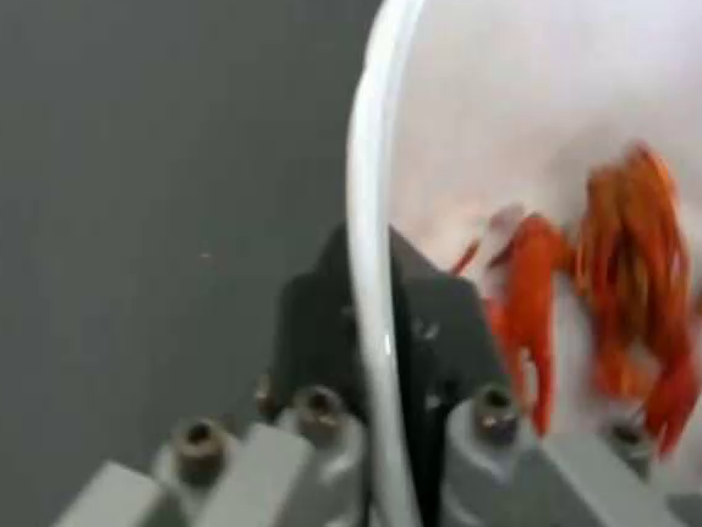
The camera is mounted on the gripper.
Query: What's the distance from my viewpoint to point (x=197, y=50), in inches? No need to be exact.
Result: 10 inches from the camera.
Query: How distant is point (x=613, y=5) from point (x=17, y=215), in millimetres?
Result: Approximately 207 millimetres.
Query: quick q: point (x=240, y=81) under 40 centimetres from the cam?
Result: yep
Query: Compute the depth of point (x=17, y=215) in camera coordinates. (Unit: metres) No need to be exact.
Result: Close to 0.20 metres.
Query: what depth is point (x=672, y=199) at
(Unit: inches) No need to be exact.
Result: It's roughly 9 inches from the lens.
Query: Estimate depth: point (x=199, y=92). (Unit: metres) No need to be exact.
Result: Maybe 0.24 metres.
